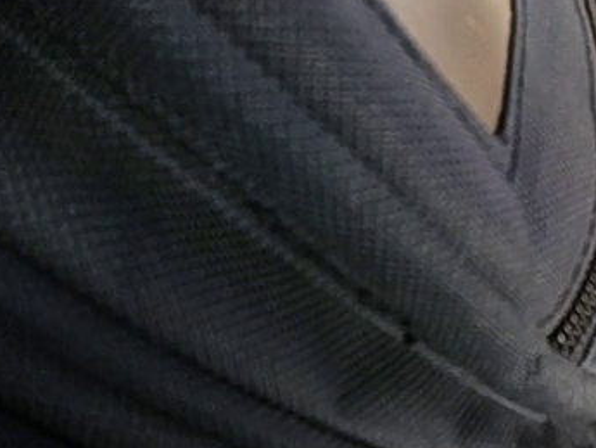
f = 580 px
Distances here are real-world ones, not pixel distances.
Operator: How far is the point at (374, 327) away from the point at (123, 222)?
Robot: 31 millimetres
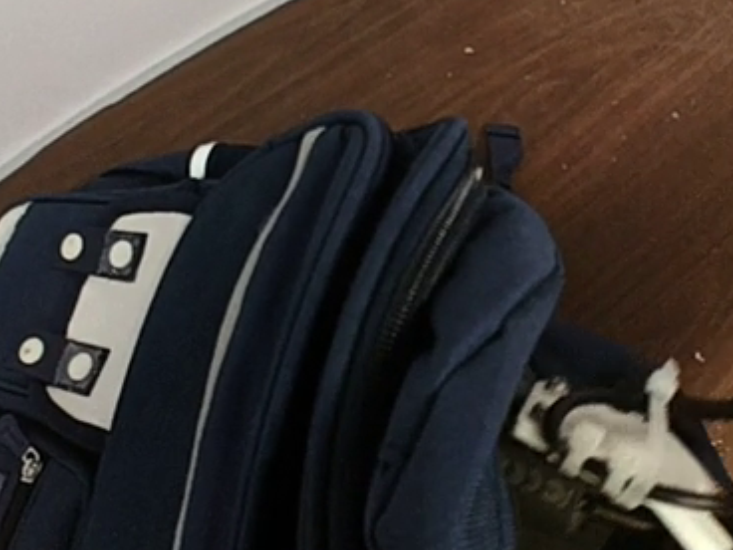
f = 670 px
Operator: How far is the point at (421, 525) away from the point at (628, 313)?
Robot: 344 millimetres
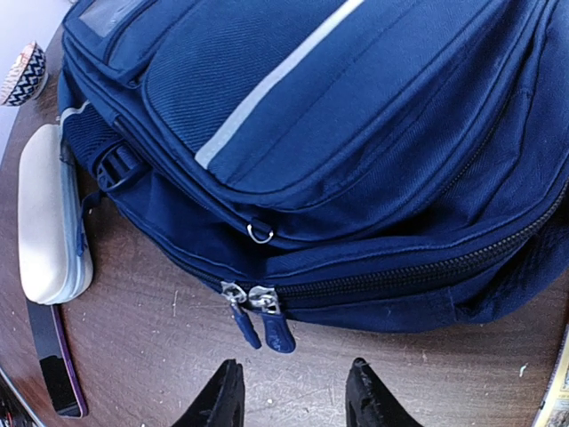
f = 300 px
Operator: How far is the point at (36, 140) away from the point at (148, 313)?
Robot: 208 millimetres
